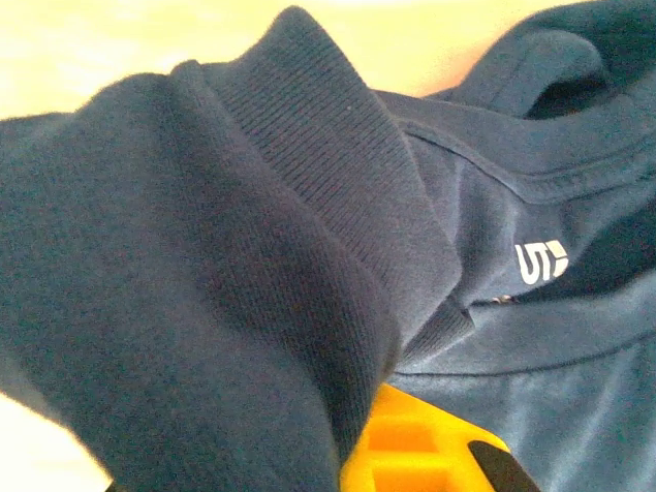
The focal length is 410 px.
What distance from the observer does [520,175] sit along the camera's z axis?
0.142m

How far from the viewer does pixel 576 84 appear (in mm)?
156

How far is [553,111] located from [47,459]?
25.0 cm

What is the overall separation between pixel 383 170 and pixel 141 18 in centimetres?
13.6

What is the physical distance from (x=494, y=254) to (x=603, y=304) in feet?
0.205

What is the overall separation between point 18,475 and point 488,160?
22.2cm

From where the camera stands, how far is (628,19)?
0.151 m

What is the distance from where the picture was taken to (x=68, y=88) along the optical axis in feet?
0.508

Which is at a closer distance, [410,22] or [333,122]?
[333,122]

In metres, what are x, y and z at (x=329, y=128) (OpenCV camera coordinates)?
(0.000, -0.021, 0.074)

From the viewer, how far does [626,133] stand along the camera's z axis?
0.489 ft

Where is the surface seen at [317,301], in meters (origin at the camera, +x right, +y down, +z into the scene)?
(-0.002, 0.009, 0.067)

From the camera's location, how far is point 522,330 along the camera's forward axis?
0.161 m

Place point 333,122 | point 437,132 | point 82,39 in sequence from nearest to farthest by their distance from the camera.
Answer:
point 333,122, point 437,132, point 82,39

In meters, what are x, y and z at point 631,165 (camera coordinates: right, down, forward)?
(0.111, -0.029, 0.149)

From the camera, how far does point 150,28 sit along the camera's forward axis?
0.156m

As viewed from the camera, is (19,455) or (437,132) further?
(19,455)

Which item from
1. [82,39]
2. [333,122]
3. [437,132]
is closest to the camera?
[333,122]

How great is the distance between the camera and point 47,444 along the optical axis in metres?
0.165

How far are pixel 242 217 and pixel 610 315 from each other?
0.538 feet

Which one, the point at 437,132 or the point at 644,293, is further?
the point at 644,293

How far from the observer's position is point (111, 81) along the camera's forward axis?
0.512 feet

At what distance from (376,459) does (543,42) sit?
0.153 meters
